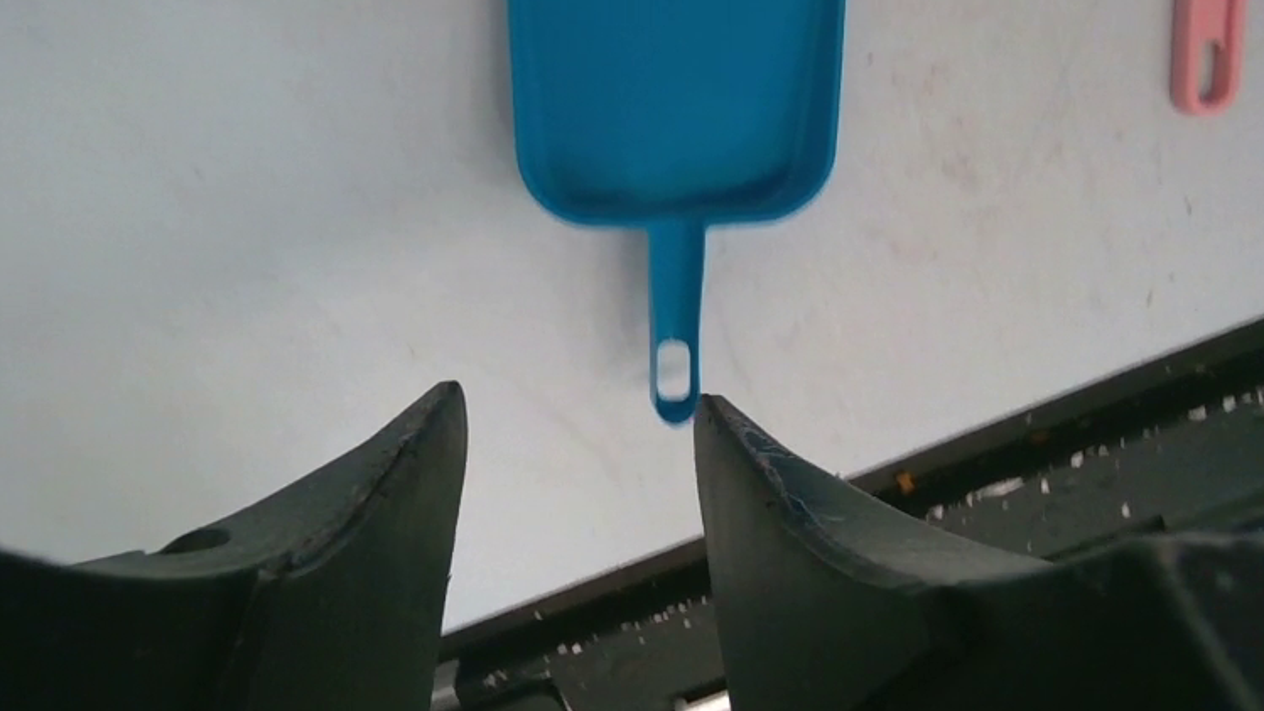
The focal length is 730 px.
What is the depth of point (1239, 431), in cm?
30.7
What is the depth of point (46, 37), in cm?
27.1
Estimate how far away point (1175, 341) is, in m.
0.302
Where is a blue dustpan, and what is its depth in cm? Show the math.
Position in the image: (677, 22)
Opposite edges: (520, 169), (827, 174)
Apparent size = √((827 − 520)² + (174 − 169)²) = 307 px
Actual size ≈ 11.7 cm
Depth = focal length × actual size ÷ apparent size = 730 × 11.7 ÷ 307 = 27.8 cm
